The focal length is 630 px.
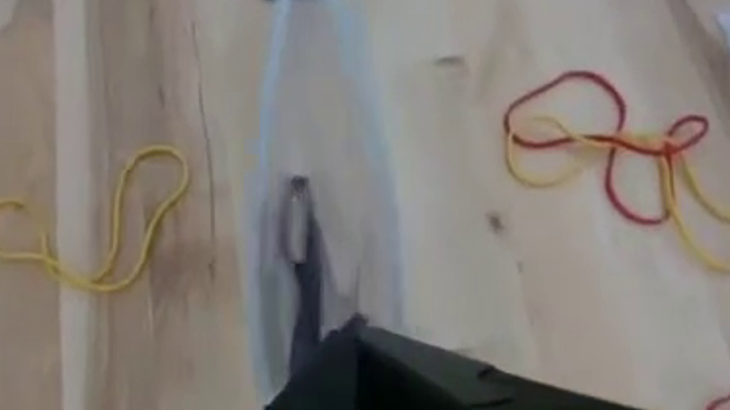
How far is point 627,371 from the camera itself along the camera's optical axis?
0.303m

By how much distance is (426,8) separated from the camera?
36.9 cm

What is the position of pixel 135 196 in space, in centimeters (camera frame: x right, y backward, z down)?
(-11.6, -30.9, -0.4)

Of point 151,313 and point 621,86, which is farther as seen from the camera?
point 621,86

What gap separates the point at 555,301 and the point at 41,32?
0.307m

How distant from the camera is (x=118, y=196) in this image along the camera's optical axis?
30.8cm

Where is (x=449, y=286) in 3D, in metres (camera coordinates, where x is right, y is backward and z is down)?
(0.040, -0.309, 0.039)

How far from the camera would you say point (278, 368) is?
0.286 metres

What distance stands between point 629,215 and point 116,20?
0.292 meters

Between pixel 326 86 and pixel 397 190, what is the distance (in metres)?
0.069

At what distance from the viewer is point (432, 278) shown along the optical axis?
12.21 inches

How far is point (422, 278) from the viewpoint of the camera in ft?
1.016

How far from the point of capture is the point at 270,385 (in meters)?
0.282

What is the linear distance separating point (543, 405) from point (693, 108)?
13.26 inches

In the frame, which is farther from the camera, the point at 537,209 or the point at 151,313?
the point at 537,209

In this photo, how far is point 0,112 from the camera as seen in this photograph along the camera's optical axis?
1.047 feet

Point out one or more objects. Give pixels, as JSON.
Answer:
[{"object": "yellow band", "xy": [98, 286]}, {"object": "thin dark strand", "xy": [307, 289]}]

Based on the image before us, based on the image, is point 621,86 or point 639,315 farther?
point 621,86
